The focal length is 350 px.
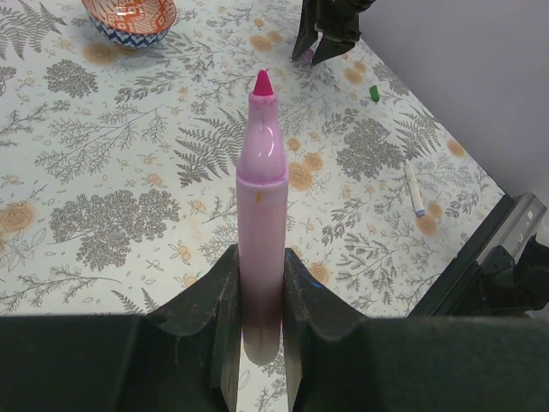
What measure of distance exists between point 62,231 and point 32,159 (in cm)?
9.1

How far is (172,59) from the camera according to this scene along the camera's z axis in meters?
0.510

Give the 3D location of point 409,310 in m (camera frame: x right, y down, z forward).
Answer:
(0.177, 0.137, 0.464)

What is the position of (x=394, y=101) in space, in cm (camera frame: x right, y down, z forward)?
(22.6, -19.7, 67.2)

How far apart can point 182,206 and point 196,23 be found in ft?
1.091

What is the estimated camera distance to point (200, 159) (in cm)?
44.9

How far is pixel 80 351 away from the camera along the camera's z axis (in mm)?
31

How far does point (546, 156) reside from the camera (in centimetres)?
64.5

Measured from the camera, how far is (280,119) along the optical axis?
53.7cm

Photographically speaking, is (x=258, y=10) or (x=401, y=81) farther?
(x=401, y=81)

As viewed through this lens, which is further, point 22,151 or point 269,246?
point 22,151

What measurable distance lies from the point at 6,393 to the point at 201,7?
2.187 feet

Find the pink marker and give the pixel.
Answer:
(259,199)

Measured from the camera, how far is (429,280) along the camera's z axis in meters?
0.500

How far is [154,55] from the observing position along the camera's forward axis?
1.645ft

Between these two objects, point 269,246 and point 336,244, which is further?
point 336,244

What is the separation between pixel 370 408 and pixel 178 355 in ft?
0.082

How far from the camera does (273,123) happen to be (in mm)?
90
